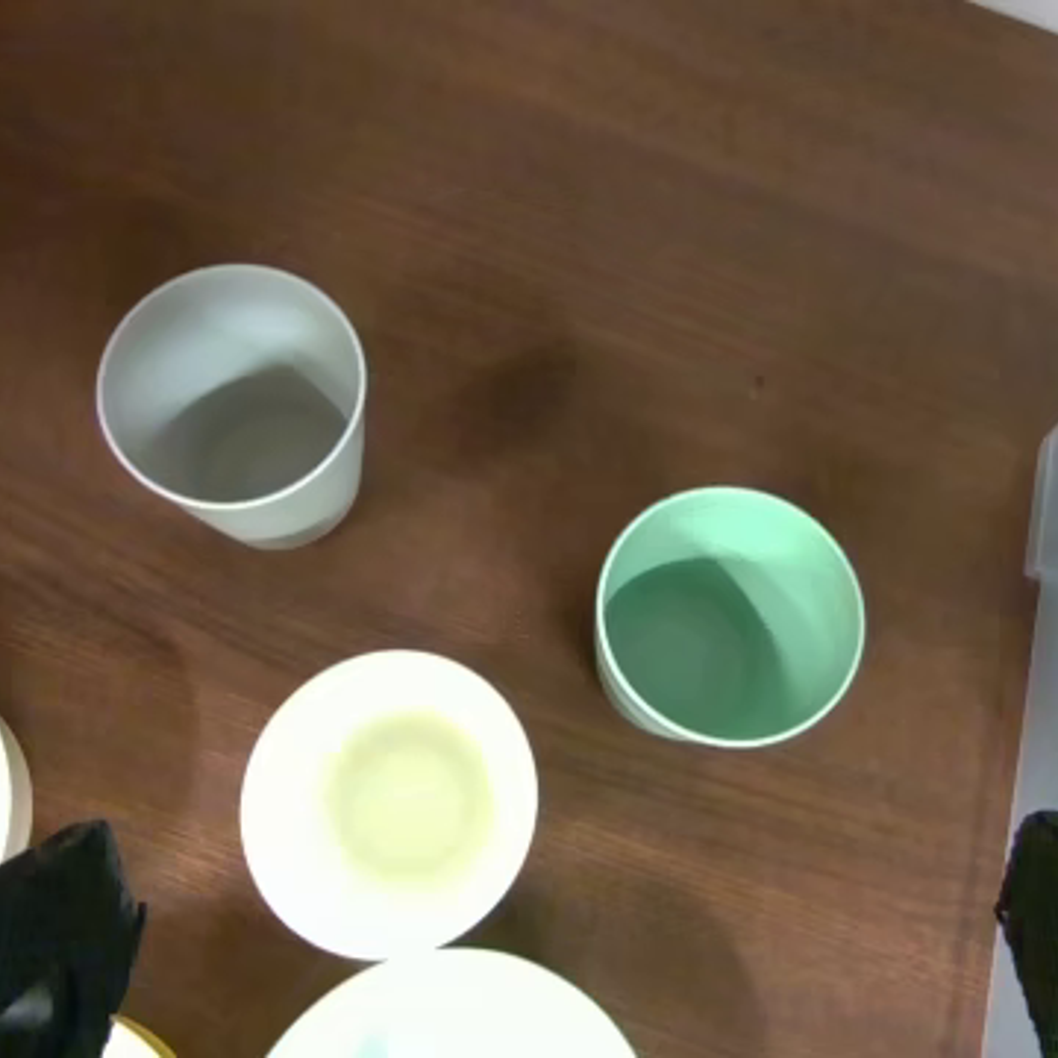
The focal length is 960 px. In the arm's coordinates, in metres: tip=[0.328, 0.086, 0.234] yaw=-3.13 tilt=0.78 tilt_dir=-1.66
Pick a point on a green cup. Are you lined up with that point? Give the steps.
Green cup: pixel (730, 598)
Going straight down, the gripper lands at: (508, 857)
Offset right in the picture ≈ 0.080 m
Offset up in the picture ≈ 0.090 m
Picture right, in the arm's axes = (cos(yaw), sin(yaw)) = (cos(-3.13), sin(-3.13)) = (-1.000, -0.012)
Picture up, in the arm's axes = (-sin(yaw), cos(yaw)) = (0.012, -1.000)
Move = offset right × picture right + offset up × picture up = 0.080 × (-1.000, -0.012) + 0.090 × (0.012, -1.000) = (-0.079, -0.091) m
New position = tip + move = (0.328, 0.086) + (-0.079, -0.091) = (0.249, -0.005) m
Distance to move = √((-0.079)² + (-0.091)²) = 0.121 m
Lined up (within 0.02 m)? 0.121 ≥ 0.02, so no
